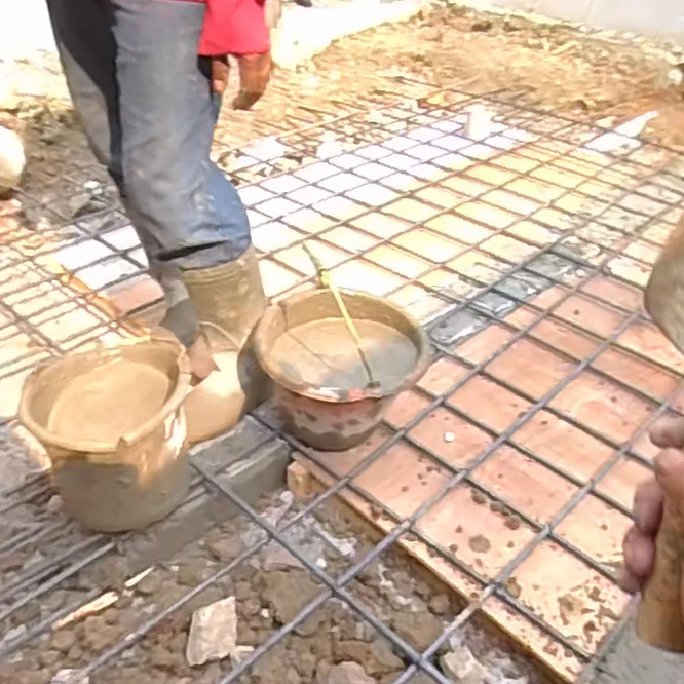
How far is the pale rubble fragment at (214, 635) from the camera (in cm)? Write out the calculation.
Edges: (234, 597), (190, 666)
Actual span ≈ 11.5 cm
Span in the image = √((234 - 190)² + (666 - 597)²) = 82 px
Focal length ≈ 670 px
Distance = focal length × actual span / span in the image = 670 × 11.5 / 82 = 94.0 cm
